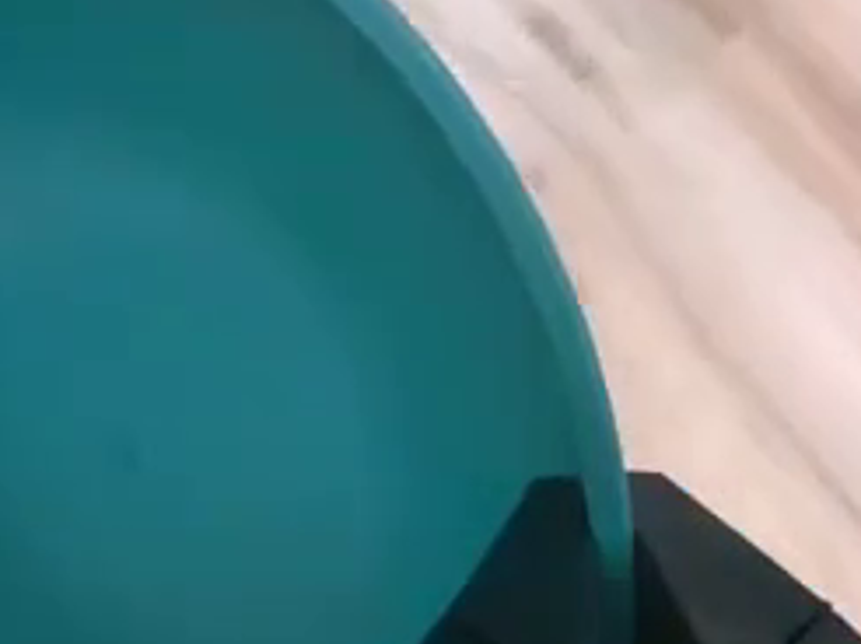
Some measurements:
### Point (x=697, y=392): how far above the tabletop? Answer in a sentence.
Its height is 0.0 cm.

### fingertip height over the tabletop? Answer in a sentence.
The drop is 26.2 cm.

